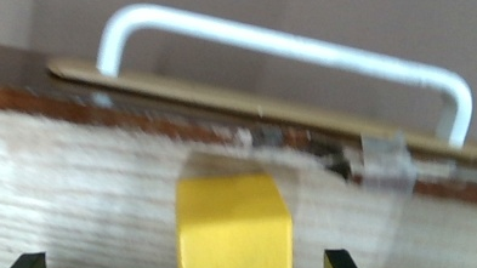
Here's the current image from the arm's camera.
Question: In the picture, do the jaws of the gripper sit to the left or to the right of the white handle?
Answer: right

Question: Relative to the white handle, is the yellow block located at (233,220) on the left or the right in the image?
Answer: right

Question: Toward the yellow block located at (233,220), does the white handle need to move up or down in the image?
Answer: down

